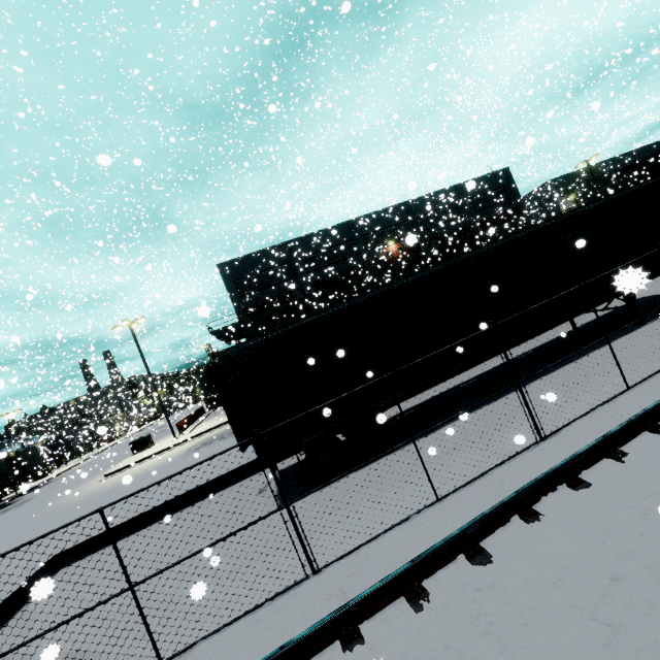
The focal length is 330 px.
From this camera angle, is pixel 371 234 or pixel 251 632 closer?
pixel 251 632

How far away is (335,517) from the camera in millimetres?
6434

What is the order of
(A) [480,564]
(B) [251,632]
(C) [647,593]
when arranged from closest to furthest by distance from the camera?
(C) [647,593]
(A) [480,564]
(B) [251,632]

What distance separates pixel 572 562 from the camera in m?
3.08

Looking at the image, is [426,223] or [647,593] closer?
[647,593]

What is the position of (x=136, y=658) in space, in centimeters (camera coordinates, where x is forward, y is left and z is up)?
(440, 258, -438)

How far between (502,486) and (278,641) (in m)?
3.32

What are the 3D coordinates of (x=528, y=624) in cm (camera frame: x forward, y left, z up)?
(274, -165, -244)

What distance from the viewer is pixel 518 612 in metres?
2.87

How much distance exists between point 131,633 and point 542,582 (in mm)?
5889

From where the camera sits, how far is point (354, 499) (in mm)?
6871

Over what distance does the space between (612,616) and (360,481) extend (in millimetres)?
5359

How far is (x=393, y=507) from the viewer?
5363mm

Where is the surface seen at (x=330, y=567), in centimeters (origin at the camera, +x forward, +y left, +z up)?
(449, -1, -323)

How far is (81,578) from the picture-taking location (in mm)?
8570

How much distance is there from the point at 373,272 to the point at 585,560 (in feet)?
114

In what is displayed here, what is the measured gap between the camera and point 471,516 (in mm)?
4203

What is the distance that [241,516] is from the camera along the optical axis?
27.2ft

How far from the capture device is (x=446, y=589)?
10.9ft

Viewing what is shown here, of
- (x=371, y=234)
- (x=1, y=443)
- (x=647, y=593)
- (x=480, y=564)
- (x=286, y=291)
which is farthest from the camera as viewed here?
(x=1, y=443)

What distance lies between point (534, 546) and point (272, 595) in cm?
339

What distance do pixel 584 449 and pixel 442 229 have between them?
1670 inches

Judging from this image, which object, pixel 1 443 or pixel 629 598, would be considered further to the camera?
pixel 1 443
